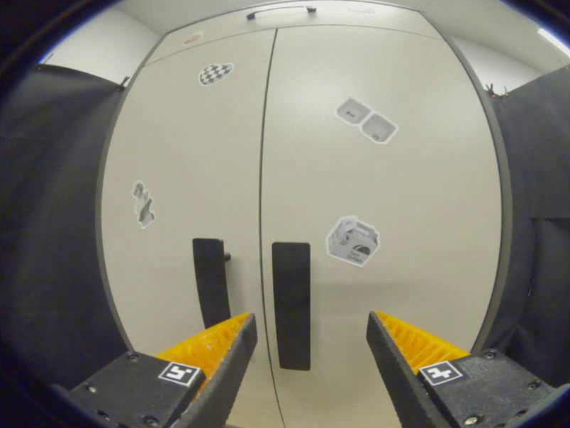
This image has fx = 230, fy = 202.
camera-to-spot at (209, 262) distance ... 19.3 cm.
farther item, the spot at (415, 340) vs the spot at (281, 59) ... The spot at (281, 59).
closest between the spot at (398, 381) and the spot at (470, 262) ... The spot at (398, 381).
the spot at (282, 279) depth from viewpoint ... 18.2 cm.
the spot at (397, 69) distance from lens ... 19.6 cm.
d(the spot at (282, 279), the spot at (470, 262)) ... 19.7 cm.
